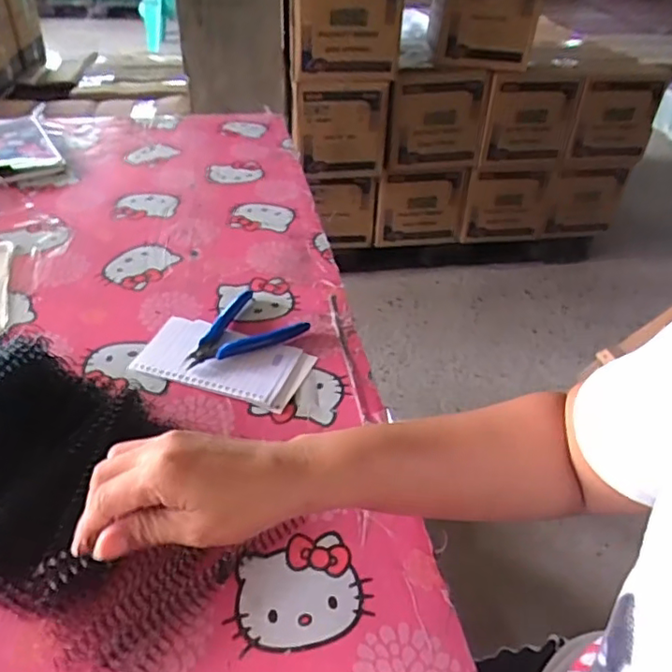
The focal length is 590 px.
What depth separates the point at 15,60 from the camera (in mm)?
2138

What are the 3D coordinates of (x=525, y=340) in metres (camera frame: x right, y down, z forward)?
(0.604, 0.013, 1.887)

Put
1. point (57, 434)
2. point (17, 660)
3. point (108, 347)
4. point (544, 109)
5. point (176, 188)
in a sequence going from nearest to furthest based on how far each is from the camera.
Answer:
point (17, 660) → point (57, 434) → point (108, 347) → point (176, 188) → point (544, 109)

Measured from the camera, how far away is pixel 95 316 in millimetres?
578

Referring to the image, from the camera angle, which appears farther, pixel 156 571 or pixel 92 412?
pixel 92 412

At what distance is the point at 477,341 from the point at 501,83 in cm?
82.3

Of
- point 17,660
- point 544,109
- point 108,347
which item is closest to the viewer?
point 17,660

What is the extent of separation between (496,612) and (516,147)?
1405mm

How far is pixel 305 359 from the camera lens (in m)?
0.550

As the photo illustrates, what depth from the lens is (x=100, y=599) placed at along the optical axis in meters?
0.361

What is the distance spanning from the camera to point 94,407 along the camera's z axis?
46.1 cm

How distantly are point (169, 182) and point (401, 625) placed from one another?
2.226 ft

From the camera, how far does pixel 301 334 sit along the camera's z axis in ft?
1.870

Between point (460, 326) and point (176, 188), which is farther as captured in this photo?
point (460, 326)

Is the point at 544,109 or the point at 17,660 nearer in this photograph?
the point at 17,660

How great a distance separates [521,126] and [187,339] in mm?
1595

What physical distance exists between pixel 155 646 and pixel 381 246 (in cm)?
187.2

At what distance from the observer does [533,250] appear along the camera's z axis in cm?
223.1

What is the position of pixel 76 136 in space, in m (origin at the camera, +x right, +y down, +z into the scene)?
(-0.422, -0.324, 0.961)

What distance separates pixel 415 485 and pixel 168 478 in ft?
0.469

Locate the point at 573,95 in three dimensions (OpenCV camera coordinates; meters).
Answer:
(0.758, -0.767, 1.891)

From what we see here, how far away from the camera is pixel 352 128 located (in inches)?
69.61

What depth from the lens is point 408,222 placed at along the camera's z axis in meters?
2.083
